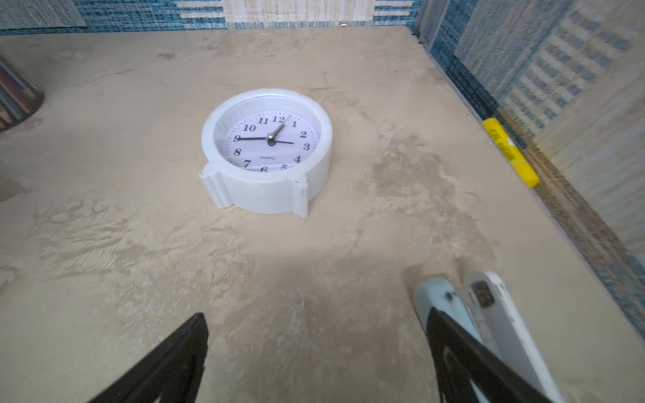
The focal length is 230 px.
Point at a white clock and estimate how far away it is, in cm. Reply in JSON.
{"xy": [267, 132], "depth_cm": 20.8}
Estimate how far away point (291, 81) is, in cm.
29.9
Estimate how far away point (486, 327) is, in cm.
14.5
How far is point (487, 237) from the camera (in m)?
0.189
